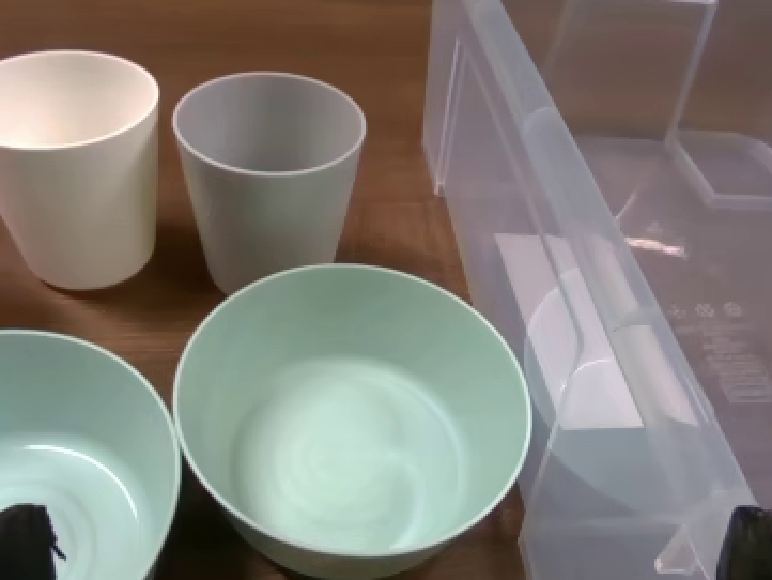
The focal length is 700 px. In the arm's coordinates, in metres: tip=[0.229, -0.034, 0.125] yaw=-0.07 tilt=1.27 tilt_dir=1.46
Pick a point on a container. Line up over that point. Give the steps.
Container: at (696, 65)
Where the gripper would land: below the image
Offset right in the image ≈ 0.202 m
Offset up in the image ≈ 0.366 m
Image right, in the arm's axes = (cos(yaw), sin(yaw)) = (cos(-0.07), sin(-0.07)) = (0.998, -0.070)
Image up, in the arm's axes = (-sin(yaw), cos(yaw)) = (0.070, 0.998)
Move = offset right × image right + offset up × image up = 0.202 × (0.998, -0.070) + 0.366 × (0.070, 0.998) = (0.227, 0.351) m
Target = tip + move = (0.229, -0.034) + (0.227, 0.351) = (0.456, 0.317) m
Length of the move = √(0.227² + 0.351²) = 0.418 m
Lined up already (within 0.02 m)? 0.418 ≥ 0.02, so no
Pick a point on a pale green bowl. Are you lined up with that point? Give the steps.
Pale green bowl: at (353, 409)
Where the gripper would land: below the image
Offset right in the image ≈ 0.003 m
Offset up in the image ≈ 0.126 m
Image right, in the arm's axes = (cos(yaw), sin(yaw)) = (cos(-0.07), sin(-0.07)) = (0.998, -0.070)
Image up, in the arm's axes = (-sin(yaw), cos(yaw)) = (0.070, 0.998)
Move = offset right × image right + offset up × image up = 0.003 × (0.998, -0.070) + 0.126 × (0.070, 0.998) = (0.012, 0.126) m
Target = tip + move = (0.229, -0.034) + (0.012, 0.126) = (0.241, 0.092) m
Length of the move = √(0.012² + 0.126²) = 0.127 m
Lined up (within 0.02 m)? 0.127 ≥ 0.02, so no
